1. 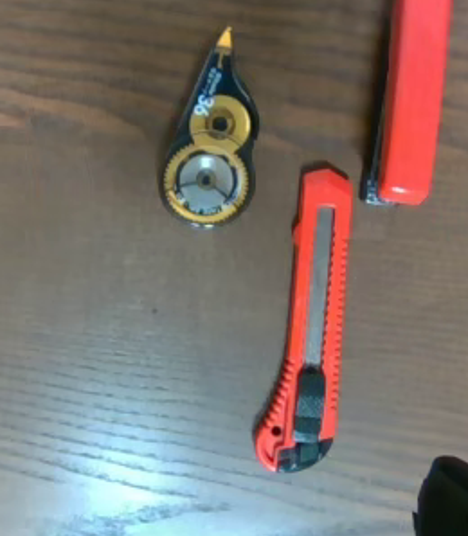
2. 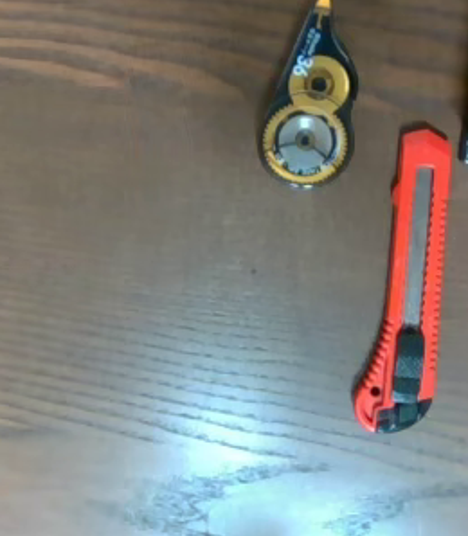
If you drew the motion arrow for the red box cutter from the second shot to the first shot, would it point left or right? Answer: left
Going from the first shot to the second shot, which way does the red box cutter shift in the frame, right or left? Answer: right
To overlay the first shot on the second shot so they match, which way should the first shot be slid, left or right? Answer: right
